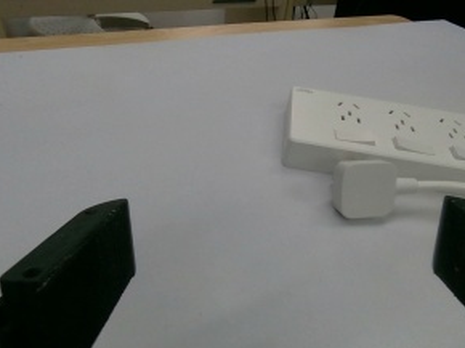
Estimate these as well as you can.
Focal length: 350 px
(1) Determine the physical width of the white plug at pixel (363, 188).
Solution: 39 mm
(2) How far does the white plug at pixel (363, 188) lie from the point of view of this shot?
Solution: 217 mm
